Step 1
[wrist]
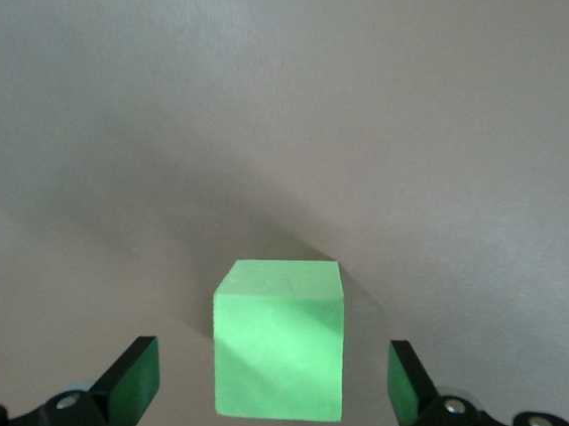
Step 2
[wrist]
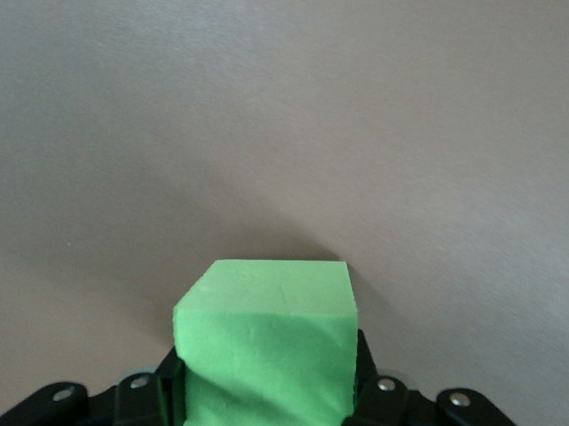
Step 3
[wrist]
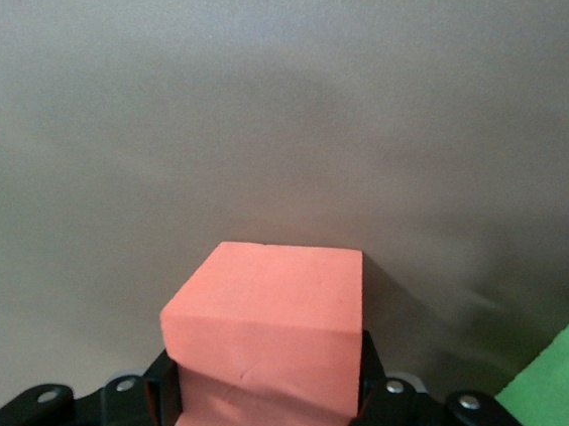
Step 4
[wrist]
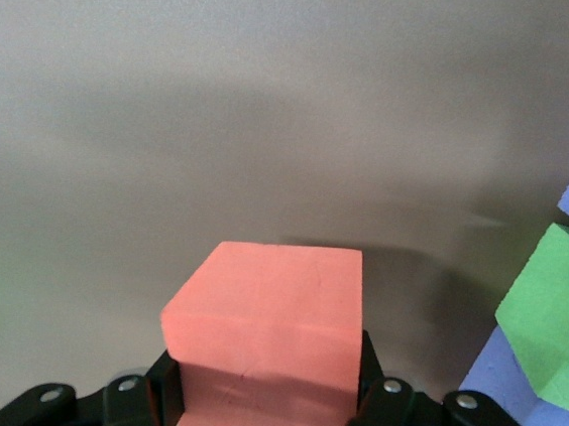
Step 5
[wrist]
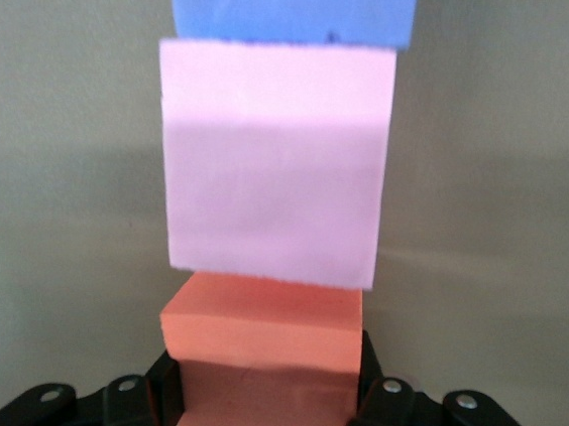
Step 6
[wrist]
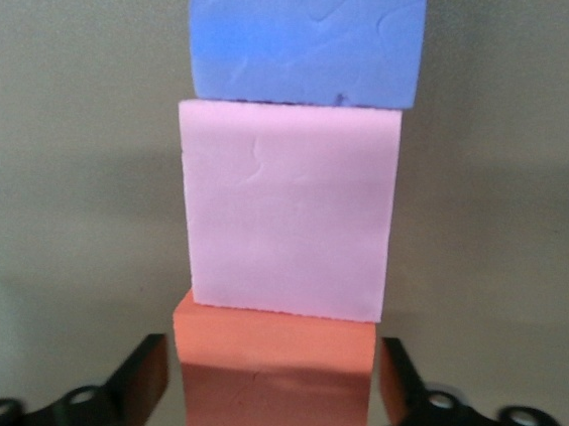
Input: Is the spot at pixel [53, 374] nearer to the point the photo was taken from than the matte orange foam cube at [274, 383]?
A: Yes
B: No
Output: B
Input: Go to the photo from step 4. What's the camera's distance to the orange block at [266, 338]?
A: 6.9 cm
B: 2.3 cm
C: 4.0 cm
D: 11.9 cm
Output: D
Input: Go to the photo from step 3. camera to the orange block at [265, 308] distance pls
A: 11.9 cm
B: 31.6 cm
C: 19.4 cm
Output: A
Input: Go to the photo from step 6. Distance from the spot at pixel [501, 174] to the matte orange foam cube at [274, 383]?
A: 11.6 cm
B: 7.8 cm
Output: A
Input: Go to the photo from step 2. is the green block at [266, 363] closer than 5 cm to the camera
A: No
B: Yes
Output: A
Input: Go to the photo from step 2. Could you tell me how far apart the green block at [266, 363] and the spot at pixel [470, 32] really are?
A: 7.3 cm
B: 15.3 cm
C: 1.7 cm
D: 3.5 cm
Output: B
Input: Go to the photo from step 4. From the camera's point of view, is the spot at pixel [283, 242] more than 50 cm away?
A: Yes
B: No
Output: B
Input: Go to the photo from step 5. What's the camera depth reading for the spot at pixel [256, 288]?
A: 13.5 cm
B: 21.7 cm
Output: A
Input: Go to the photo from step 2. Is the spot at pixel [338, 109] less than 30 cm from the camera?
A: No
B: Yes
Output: B
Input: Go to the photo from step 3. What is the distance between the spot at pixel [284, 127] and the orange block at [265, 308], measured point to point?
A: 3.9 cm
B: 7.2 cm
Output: B
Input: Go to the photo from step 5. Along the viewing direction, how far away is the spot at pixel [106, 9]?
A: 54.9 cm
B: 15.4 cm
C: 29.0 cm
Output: B
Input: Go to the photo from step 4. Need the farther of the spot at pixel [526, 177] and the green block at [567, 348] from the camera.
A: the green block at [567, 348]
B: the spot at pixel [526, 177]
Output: B
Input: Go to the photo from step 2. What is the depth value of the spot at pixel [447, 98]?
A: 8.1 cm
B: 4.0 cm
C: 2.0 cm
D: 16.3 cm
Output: D
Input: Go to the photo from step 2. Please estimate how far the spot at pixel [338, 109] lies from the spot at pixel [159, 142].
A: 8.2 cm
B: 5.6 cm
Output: A
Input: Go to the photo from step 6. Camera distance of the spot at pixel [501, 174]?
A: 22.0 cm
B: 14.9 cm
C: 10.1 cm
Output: B
